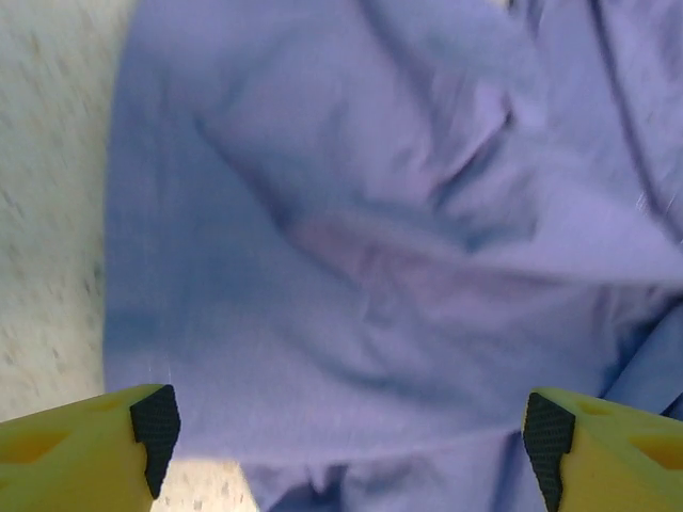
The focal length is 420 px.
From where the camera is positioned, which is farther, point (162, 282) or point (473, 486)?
point (473, 486)

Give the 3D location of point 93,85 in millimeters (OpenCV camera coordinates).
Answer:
(-103, -71, 171)

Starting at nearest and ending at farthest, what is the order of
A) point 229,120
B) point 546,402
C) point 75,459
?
1. point 75,459
2. point 546,402
3. point 229,120

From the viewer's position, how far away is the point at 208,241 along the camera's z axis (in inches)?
7.12

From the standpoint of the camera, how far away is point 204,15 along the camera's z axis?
0.629 feet

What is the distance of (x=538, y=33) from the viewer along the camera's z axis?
0.897ft

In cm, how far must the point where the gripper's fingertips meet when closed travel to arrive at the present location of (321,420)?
10.6

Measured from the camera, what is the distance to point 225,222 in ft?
0.60

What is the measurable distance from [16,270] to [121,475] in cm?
12.1

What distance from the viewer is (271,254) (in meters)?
0.19

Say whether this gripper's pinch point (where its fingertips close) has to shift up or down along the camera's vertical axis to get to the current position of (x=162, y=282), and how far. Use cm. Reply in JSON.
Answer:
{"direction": "up", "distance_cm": 2.3}

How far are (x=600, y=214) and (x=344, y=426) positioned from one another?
16.5cm

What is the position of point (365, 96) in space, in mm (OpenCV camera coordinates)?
(13, -84, 219)

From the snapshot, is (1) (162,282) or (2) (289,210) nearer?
(1) (162,282)

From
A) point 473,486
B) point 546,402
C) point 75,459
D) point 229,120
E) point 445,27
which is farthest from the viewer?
point 445,27

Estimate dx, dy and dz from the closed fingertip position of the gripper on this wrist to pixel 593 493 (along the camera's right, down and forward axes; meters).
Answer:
(0.041, 0.005, -0.025)

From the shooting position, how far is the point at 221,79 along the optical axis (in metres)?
0.19

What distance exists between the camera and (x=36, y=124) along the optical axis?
0.16 meters

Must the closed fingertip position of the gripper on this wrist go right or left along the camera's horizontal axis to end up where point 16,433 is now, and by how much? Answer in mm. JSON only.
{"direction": "left", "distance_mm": 55}

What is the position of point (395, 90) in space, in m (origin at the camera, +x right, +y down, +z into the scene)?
(0.029, -0.090, 0.226)

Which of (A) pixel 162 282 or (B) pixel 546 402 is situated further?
(A) pixel 162 282

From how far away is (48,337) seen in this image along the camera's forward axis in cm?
15.5

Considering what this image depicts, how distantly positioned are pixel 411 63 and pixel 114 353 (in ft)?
0.68

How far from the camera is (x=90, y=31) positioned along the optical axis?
173mm

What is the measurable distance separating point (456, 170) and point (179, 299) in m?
0.15

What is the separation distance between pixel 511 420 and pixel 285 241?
159mm

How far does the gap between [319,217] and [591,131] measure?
0.21 metres
